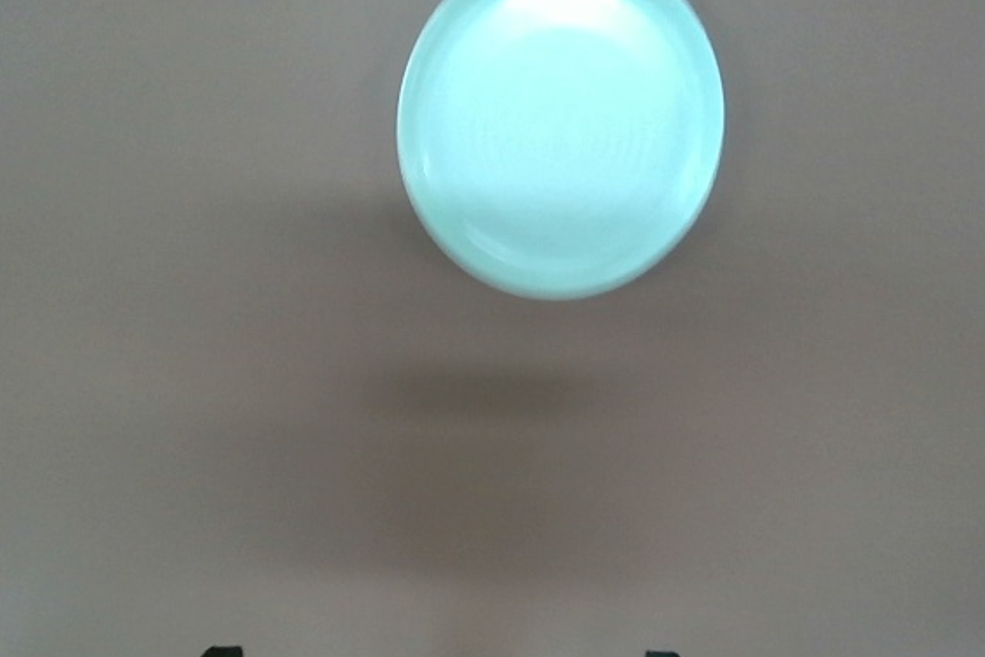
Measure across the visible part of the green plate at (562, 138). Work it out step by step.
True size ≈ 18.9 cm
Edges: (398, 142), (722, 142)
Apparent size = 722 - 398 = 324 px
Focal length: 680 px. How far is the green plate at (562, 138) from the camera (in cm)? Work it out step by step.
Distance = focal length * true size / apparent size = 680 * 18.9 / 324 = 39.7 cm
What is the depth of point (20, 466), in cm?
51.1
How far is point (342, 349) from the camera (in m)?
0.460
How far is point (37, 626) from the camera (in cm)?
58.4
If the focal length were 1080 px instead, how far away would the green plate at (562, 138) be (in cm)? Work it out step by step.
Distance = focal length * true size / apparent size = 1080 * 18.9 / 324 = 63.0 cm
